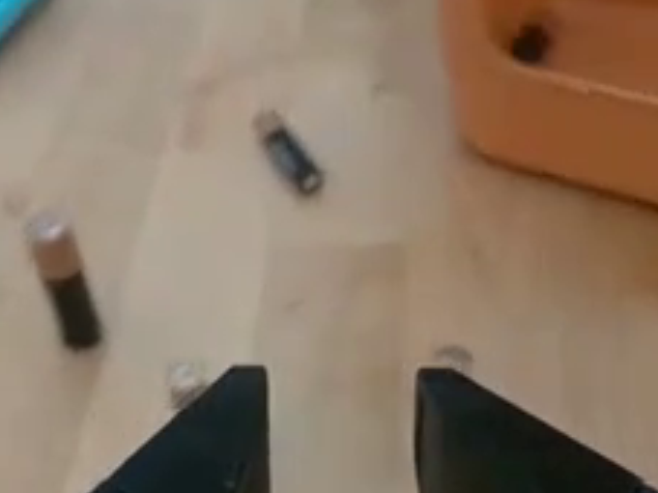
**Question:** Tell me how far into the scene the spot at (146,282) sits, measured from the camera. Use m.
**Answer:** 0.316

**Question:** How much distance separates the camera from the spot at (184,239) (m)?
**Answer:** 0.331

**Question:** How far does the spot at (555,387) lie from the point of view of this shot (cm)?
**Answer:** 28.0

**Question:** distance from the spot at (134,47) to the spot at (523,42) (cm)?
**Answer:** 17.2

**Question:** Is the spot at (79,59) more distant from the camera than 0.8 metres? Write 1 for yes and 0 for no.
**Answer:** 0

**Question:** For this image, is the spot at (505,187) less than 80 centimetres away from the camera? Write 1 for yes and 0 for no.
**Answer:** 1

